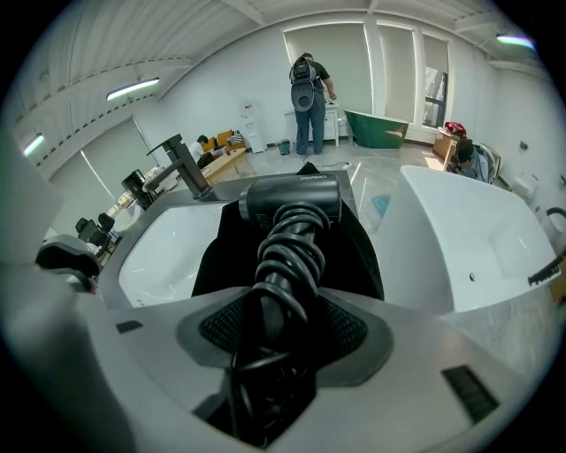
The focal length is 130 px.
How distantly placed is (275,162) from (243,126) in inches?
64.63

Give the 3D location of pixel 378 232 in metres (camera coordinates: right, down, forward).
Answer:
(0.749, 0.070, 0.907)

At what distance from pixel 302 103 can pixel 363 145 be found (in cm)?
146.8

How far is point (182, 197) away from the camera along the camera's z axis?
409mm

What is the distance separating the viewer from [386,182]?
1.376 metres

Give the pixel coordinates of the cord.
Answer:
(287, 252)

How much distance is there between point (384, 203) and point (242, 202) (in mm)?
1502

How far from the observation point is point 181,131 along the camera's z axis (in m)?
3.085

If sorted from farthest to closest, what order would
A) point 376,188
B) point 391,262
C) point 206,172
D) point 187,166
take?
point 206,172
point 376,188
point 391,262
point 187,166

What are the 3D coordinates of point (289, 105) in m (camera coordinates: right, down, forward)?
(0.147, -2.596, 2.373)

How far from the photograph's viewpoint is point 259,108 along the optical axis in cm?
251.0

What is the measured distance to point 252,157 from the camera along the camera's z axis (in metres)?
3.010

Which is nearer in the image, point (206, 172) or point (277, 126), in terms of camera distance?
point (206, 172)

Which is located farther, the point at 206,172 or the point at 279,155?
the point at 279,155

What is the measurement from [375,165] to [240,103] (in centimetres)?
320.5

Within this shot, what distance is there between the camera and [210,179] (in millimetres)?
1577

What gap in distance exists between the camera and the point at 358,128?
1.971 metres

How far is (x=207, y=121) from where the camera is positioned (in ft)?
9.361
